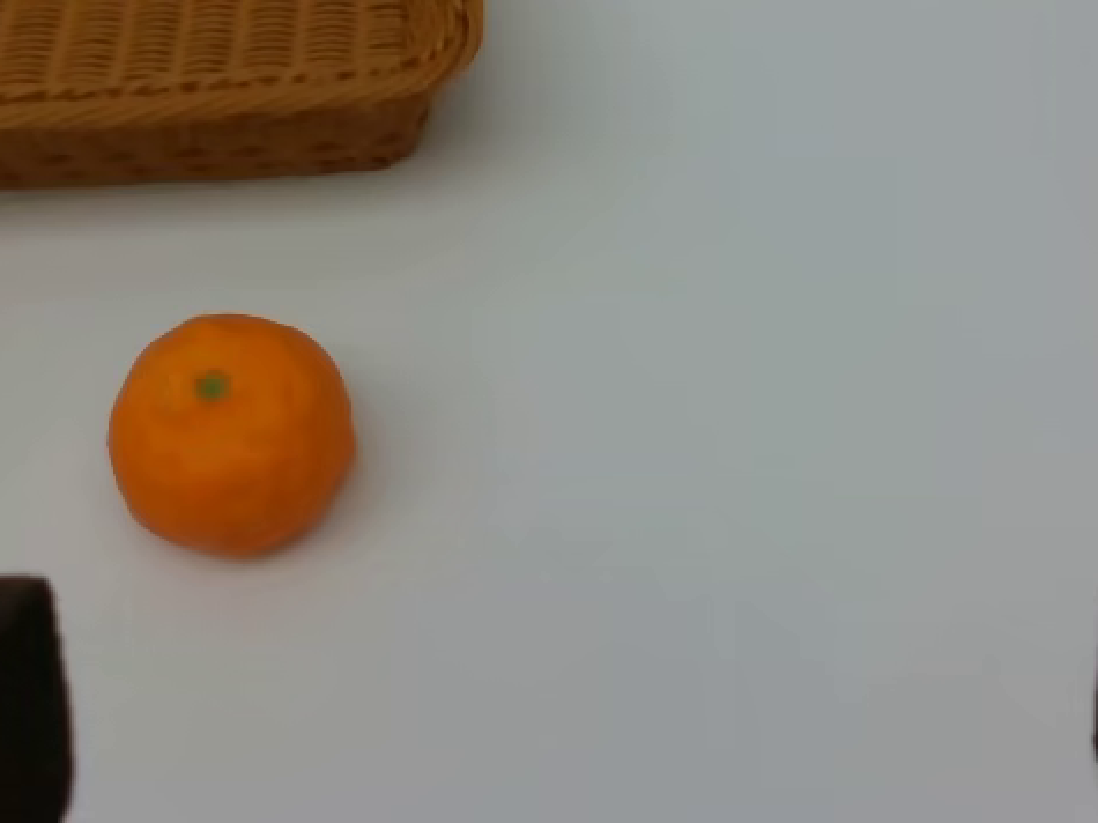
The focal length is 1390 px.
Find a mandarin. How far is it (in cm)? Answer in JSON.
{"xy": [232, 433], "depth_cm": 41.1}
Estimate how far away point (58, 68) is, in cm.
58.4
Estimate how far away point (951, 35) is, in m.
0.60
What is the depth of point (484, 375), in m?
0.48
